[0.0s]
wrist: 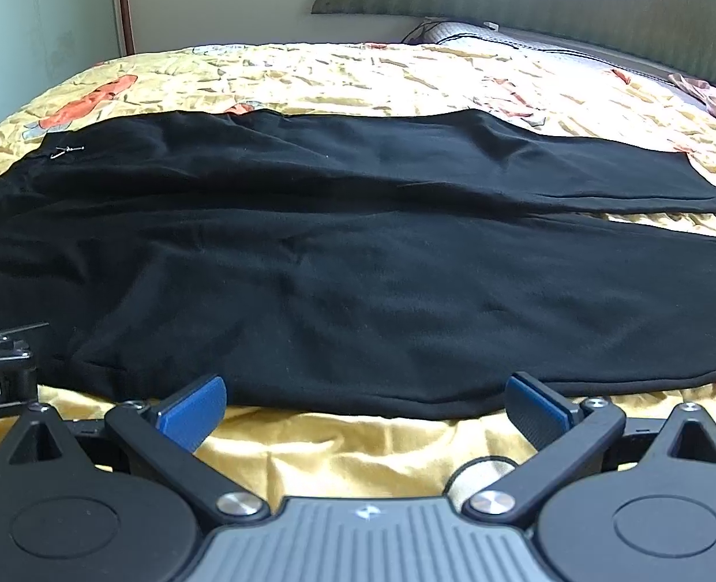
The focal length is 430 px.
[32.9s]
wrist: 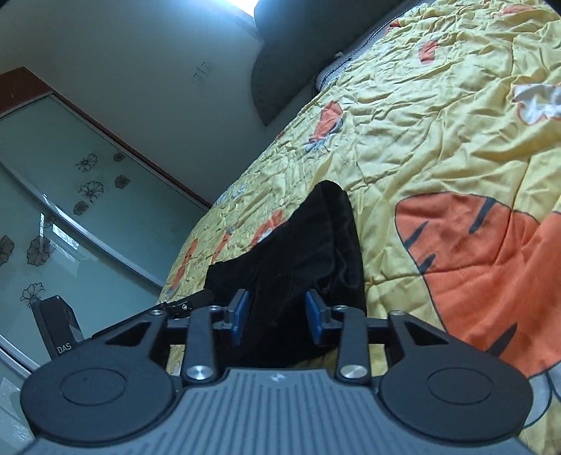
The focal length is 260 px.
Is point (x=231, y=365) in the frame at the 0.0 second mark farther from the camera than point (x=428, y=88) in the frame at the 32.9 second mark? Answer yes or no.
no
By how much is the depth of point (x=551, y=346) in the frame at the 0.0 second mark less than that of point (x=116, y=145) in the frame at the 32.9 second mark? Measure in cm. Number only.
141.8
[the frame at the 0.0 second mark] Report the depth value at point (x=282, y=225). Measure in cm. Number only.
27.1
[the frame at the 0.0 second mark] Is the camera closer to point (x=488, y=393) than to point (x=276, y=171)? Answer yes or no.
yes
